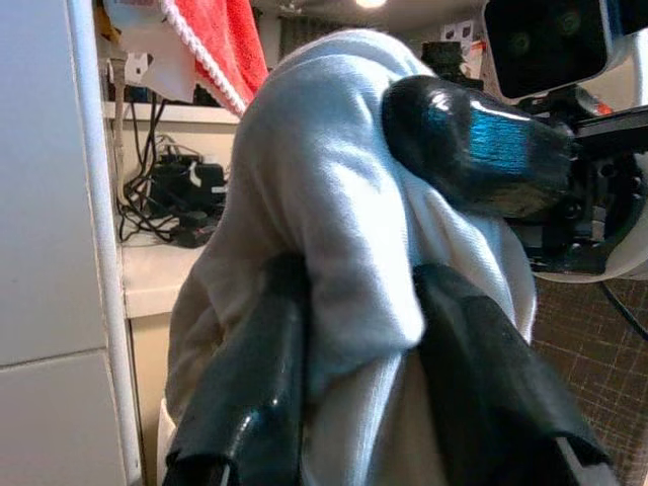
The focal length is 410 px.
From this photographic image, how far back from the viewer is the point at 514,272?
10.5 centimetres

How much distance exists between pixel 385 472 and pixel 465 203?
56 mm

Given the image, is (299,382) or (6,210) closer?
(299,382)

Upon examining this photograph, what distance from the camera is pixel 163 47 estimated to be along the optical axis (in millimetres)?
361

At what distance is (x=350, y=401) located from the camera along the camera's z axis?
71 millimetres

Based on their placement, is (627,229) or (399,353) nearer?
(399,353)

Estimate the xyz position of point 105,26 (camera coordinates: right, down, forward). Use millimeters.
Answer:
(-197, -192, 363)

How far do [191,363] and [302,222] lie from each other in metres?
0.063

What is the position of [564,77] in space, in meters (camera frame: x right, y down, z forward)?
(0.081, -0.057, 0.141)

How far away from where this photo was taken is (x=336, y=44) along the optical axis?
9.1 cm

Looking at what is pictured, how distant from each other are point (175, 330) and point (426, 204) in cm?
8.8

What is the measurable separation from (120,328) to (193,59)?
236 millimetres

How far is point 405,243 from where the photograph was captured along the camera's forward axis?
0.278 ft

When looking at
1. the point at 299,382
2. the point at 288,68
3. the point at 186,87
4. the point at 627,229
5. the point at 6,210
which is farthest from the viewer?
the point at 186,87

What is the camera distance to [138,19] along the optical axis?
0.345 m

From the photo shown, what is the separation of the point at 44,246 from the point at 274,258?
0.694 feet

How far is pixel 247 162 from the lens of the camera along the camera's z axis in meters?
0.095

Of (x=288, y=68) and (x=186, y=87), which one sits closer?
(x=288, y=68)

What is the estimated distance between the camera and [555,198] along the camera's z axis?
112 mm

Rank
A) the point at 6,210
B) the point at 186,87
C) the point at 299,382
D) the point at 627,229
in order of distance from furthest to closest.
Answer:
the point at 186,87 → the point at 6,210 → the point at 627,229 → the point at 299,382

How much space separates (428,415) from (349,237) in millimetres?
34

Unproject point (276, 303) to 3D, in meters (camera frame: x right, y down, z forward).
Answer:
(-0.009, 0.011, 0.074)

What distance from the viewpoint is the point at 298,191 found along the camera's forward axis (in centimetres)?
8.3
